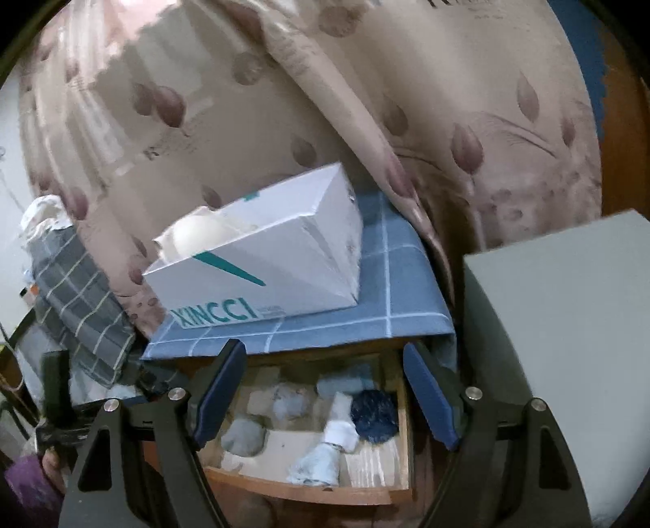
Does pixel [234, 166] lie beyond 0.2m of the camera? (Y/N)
Y
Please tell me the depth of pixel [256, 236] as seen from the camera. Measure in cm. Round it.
That's 23cm.
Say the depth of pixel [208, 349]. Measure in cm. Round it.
The depth is 29cm.
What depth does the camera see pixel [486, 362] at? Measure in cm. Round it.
Around 27cm.
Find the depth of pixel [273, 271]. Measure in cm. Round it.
That's 25cm.
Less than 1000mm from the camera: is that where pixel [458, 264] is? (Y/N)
Y
